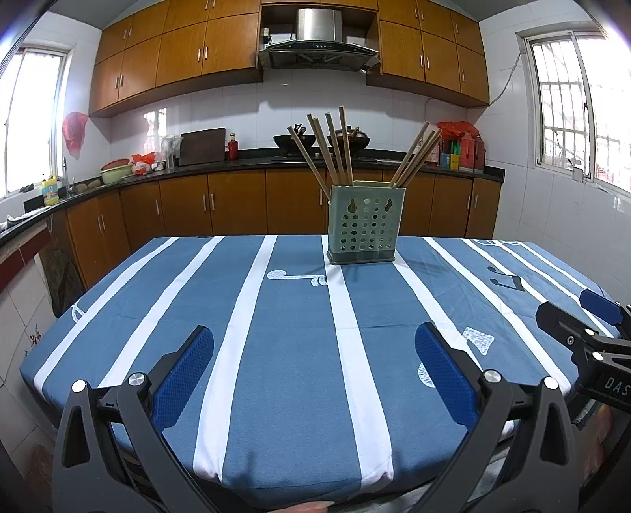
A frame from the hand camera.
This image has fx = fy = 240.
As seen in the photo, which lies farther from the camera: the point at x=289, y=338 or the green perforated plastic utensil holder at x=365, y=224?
the green perforated plastic utensil holder at x=365, y=224

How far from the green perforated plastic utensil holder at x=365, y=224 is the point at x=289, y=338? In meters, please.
about 0.245 m

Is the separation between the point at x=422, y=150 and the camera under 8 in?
no

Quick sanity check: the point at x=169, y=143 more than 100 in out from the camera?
no

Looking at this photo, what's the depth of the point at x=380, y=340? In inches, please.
about 10.2 in

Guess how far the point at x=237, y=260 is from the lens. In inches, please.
about 17.6 in

